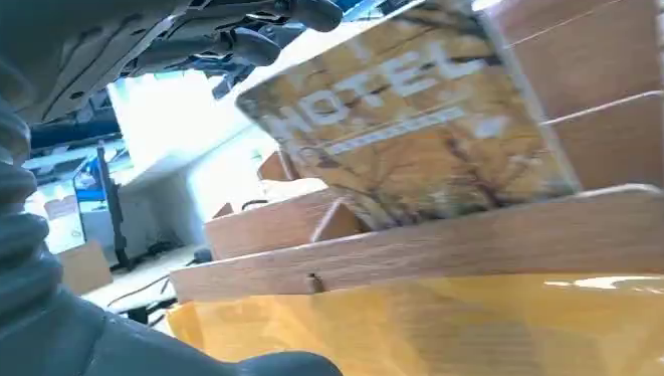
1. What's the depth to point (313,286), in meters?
about 0.144 meters
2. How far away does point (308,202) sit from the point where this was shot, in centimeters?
about 18.3 centimeters
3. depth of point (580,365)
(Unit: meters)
about 0.096 meters
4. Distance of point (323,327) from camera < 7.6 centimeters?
nope
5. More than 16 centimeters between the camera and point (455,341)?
nope
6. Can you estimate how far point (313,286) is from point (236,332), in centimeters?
about 5.7 centimeters
